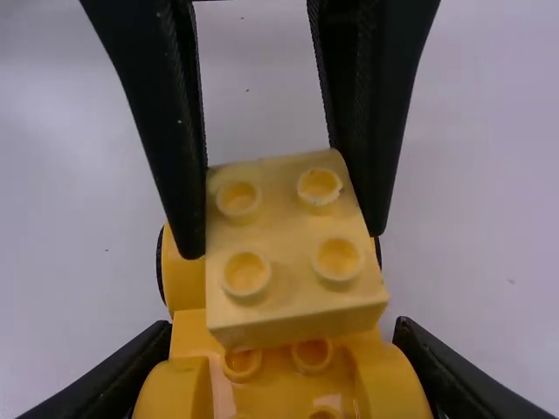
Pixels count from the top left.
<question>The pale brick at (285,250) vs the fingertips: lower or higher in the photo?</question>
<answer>higher</answer>
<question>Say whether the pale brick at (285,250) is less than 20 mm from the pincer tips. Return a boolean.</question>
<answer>false</answer>
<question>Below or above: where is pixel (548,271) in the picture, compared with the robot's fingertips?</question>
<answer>above</answer>
